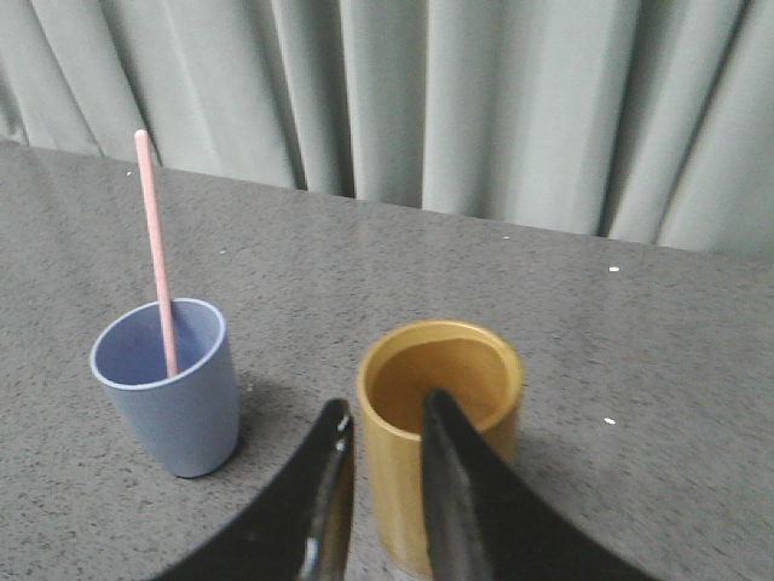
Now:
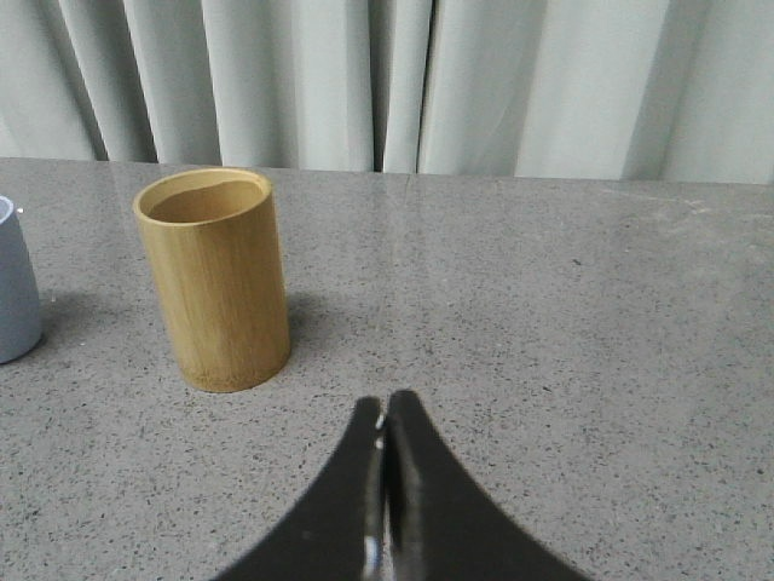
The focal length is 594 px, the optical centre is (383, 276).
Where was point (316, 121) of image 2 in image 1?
[538, 173]
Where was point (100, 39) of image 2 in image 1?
[314, 67]
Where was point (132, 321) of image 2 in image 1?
hidden
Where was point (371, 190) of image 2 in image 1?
[599, 269]
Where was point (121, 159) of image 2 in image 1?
[320, 189]
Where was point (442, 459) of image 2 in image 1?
on the gripper
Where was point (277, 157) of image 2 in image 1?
[484, 203]
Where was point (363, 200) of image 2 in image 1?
[589, 284]
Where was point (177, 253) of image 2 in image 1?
[404, 466]
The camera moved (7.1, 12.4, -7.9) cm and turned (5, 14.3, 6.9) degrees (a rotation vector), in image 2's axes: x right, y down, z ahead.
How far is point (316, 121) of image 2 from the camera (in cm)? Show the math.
Same point in image 1: (538, 173)
Lens distortion: small
Corrected for the turn = (538, 173) rotated by (-5, -14.3, -6.9) degrees = (376, 220)
Parallax in y = 220 - 121 = 99 px
Pixels from centre = 220 - 276 = -56 px
Depth = (focal length * move down - pixels from centre * move ahead) / parallax = (594 * 12.4 - (-56) * (-7.9)) / 99 = (7365.6 - 442.4) / 99 = 6923.2 / 99 = 69.9 cm
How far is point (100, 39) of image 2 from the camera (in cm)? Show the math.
Same point in image 1: (314, 67)
Lens distortion: small
Corrected for the turn = (314, 67) rotated by (-5, -14.3, -6.9) degrees = (137, 131)
Parallax in y = 131 - 39 = 92 px
Pixels from centre = 131 - 276 = -145 px
Depth = (focal length * move down - pixels from centre * move ahead) / parallax = (594 * 12.4 - (-145) * (-7.9)) / 92 = (7365.6 - 1145.5) / 92 = 6220.1 / 92 = 67.6 cm
